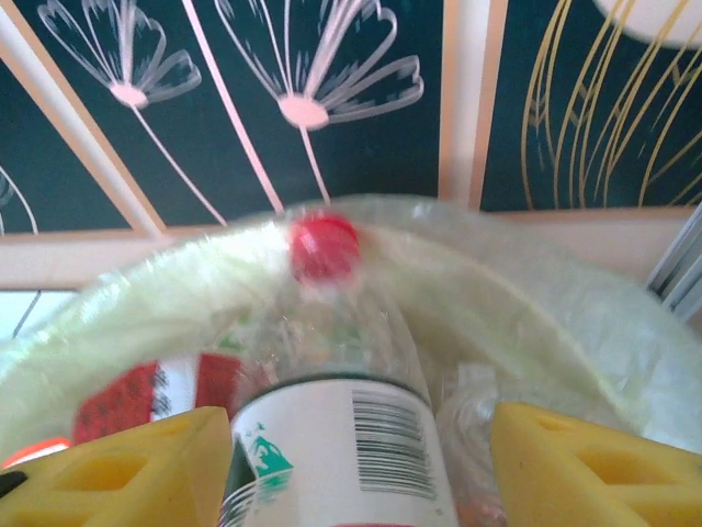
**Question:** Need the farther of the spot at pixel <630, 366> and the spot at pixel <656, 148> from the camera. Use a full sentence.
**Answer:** Of the spot at pixel <630, 366> and the spot at pixel <656, 148>, the one farther from the camera is the spot at pixel <656, 148>.

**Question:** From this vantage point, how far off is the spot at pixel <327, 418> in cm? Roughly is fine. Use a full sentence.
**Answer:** The distance from the camera to the spot at pixel <327, 418> is 13 cm.

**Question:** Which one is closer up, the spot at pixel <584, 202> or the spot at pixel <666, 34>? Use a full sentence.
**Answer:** Of the spot at pixel <584, 202> and the spot at pixel <666, 34>, the shallower in depth is the spot at pixel <666, 34>.

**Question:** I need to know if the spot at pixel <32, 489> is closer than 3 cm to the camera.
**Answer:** nope

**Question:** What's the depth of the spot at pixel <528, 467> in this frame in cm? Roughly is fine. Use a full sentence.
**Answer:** From where the picture was taken, the spot at pixel <528, 467> is about 8 cm away.

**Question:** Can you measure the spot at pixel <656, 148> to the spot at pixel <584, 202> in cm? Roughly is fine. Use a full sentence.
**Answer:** The segment joining the spot at pixel <656, 148> and the spot at pixel <584, 202> has a length of 7 cm.

